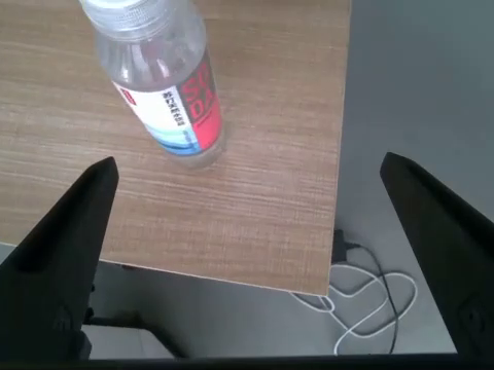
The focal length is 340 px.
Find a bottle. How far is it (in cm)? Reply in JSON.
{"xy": [150, 31], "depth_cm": 15.1}
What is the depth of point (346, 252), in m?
0.985
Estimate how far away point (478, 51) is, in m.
1.131
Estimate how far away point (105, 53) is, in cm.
16.5
